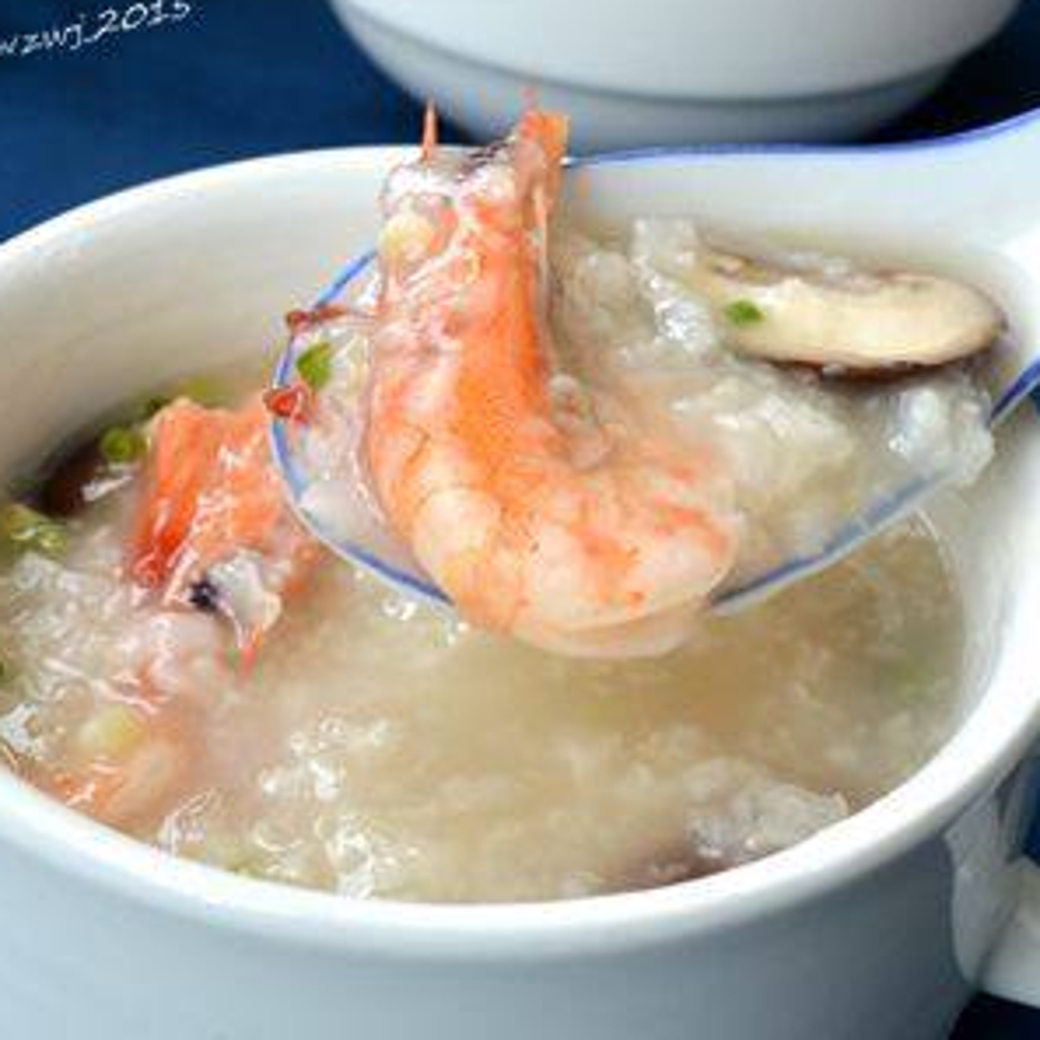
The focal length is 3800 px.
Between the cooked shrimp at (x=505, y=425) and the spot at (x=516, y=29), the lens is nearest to the cooked shrimp at (x=505, y=425).
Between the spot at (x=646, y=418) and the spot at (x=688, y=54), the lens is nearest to the spot at (x=646, y=418).
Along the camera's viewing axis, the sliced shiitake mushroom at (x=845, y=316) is three hundred sixty-eight millimetres out.
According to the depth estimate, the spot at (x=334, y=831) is three hundred forty-nine millimetres from the camera.
